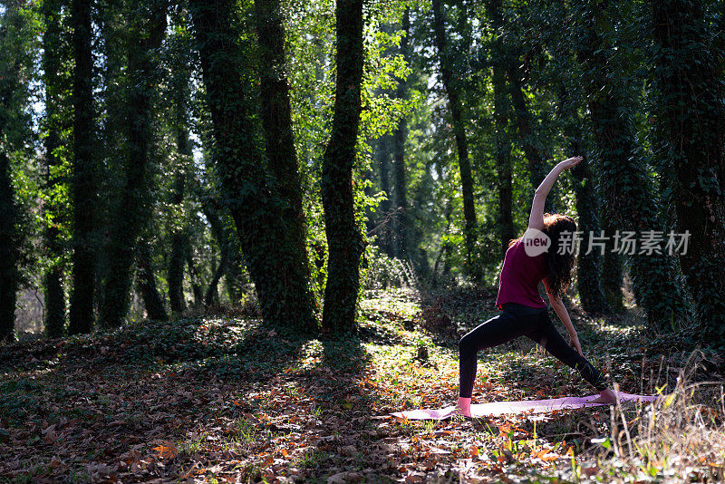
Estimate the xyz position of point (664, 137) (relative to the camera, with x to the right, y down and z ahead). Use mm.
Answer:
(4370, -1514, 7289)

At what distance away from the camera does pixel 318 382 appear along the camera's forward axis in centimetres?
829

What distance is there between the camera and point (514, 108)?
1838cm

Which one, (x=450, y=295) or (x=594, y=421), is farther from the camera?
(x=450, y=295)

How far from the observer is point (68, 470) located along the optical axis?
4.33m

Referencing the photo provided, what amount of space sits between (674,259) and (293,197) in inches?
358

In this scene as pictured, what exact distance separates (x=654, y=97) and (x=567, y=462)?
5.90m

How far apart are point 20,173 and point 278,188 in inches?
667

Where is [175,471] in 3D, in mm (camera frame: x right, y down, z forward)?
(-1578, 1937, 4250)

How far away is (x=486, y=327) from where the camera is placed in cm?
523

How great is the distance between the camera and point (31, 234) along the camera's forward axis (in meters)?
20.3

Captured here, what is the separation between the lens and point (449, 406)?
6.34m

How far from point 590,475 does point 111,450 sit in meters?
4.34

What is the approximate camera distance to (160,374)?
9.24 meters

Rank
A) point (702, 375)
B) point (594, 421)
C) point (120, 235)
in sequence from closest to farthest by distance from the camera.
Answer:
point (594, 421)
point (702, 375)
point (120, 235)

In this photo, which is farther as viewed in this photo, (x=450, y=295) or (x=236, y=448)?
(x=450, y=295)

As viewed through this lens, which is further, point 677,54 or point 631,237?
point 631,237

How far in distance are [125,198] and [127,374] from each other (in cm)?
908

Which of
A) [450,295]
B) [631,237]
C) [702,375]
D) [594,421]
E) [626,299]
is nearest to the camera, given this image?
[594,421]

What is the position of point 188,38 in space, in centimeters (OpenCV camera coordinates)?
(-445, -521, 1291)

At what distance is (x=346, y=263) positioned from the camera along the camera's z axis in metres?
12.3

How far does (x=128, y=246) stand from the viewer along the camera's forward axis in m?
16.8

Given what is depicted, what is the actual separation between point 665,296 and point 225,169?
10044 mm
